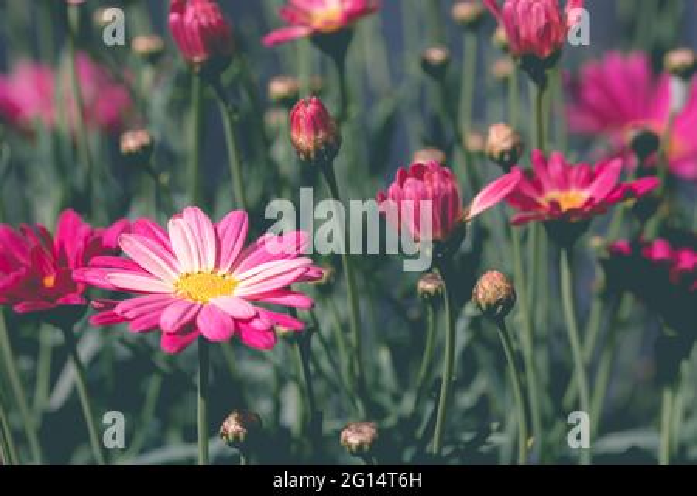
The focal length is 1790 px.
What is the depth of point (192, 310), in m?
0.389
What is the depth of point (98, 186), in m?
0.522
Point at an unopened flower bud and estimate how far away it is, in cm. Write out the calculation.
Pixel: (313, 132)
Edges: (302, 99), (326, 165)
Size in the image = √((326 - 302)² + (165 - 99)²) = 70 px
Real size ≈ 1.6 cm
Depth = focal length × real size / size in the image = 1790 × 1.6 / 70 = 40.9 cm
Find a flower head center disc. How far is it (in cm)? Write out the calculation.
Pixel: (205, 287)
Edges: (177, 287), (236, 284)
Size in the image = √((236 - 177)² + (287 - 284)²) = 59 px
Real size ≈ 1.4 cm
Depth = focal length × real size / size in the image = 1790 × 1.4 / 59 = 42.5 cm
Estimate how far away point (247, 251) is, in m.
0.425
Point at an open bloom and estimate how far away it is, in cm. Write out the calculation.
Pixel: (203, 279)
Edges: (79, 276), (315, 279)
Size in the image = √((315 - 79)² + (279 - 276)²) = 236 px
Real size ≈ 5.4 cm
Depth = focal length × real size / size in the image = 1790 × 5.4 / 236 = 41.0 cm
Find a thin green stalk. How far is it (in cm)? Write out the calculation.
Pixel: (350, 292)
Edges: (329, 165), (363, 400)
Size in the image = √((363 - 329)² + (400 - 165)²) = 237 px
Real size ≈ 5.7 cm
Depth = focal length × real size / size in the image = 1790 × 5.7 / 237 = 43.1 cm
